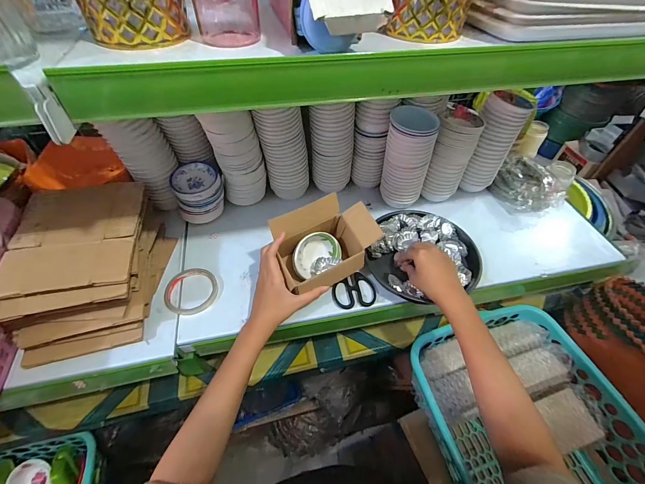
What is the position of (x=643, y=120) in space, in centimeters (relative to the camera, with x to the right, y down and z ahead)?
(180.6, -68.1, 165.8)

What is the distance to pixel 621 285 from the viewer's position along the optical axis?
0.641 metres

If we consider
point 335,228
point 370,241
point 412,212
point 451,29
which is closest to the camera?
point 451,29

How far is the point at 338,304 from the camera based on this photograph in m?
0.518

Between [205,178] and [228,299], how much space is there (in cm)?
25.5

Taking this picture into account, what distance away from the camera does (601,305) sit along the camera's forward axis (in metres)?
0.568

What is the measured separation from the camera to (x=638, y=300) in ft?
2.088

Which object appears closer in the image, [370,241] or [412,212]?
[370,241]

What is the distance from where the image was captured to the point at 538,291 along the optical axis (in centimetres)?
66.2

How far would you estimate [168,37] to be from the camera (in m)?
0.307

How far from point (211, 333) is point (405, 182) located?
466 millimetres

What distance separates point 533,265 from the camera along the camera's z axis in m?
0.587

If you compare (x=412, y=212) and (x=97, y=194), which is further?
(x=412, y=212)

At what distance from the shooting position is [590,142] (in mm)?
1863

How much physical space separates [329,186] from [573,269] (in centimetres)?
52.2

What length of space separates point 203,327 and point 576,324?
733 millimetres

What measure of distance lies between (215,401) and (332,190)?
0.472 metres

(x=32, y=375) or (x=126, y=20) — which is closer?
(x=126, y=20)

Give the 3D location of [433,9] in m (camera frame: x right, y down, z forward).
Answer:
(0.120, -0.252, 0.320)

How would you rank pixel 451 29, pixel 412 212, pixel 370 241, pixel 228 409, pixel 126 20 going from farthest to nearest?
pixel 412 212 → pixel 370 241 → pixel 228 409 → pixel 451 29 → pixel 126 20

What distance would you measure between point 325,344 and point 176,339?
283mm

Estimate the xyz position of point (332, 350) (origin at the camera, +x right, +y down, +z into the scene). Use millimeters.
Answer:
(21, 223, 606)

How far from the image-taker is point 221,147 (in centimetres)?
54.8
